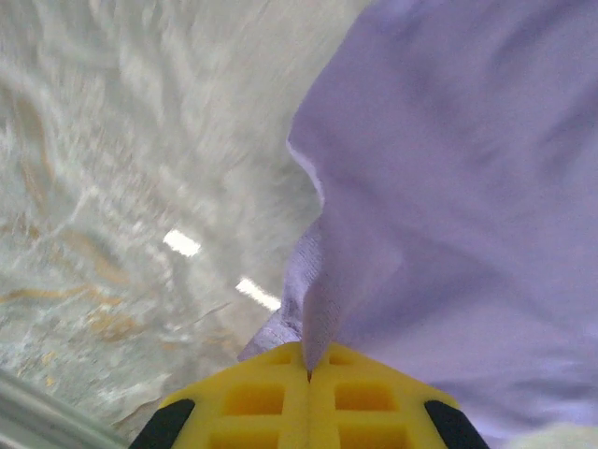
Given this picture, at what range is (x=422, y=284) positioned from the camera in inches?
6.33

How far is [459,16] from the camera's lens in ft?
0.449

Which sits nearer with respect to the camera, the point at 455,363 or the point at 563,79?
the point at 563,79

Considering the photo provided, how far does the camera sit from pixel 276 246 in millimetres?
160

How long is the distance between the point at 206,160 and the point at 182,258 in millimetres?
45

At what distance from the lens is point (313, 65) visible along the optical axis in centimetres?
14.3

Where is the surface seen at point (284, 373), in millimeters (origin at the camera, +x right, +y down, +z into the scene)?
(-4, 29, 73)

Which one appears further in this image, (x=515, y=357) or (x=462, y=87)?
(x=515, y=357)

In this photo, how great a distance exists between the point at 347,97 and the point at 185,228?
0.287 feet

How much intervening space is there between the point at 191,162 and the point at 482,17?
12.7 centimetres

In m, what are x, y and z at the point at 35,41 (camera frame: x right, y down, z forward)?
(-0.106, -0.072, 0.143)

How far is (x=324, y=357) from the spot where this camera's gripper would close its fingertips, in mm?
15

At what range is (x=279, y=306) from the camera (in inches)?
6.46

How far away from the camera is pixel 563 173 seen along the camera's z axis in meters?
0.148

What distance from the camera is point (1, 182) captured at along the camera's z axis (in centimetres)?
15.7

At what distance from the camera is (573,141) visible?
0.477 feet

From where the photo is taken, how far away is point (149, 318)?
17.0 centimetres

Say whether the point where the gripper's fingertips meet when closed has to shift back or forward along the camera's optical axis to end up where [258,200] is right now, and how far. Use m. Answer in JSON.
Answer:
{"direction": "forward", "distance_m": 0.063}

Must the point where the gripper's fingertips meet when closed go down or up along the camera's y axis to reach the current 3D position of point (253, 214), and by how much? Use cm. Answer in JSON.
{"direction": "up", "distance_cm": 3.9}

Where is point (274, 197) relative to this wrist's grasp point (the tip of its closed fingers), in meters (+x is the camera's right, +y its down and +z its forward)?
(-0.014, -0.047, 0.063)

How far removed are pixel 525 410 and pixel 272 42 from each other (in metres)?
0.199

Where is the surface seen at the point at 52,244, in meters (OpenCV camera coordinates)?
(-0.113, 0.009, 0.163)

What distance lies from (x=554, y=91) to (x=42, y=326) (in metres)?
0.247

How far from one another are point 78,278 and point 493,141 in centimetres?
19.0
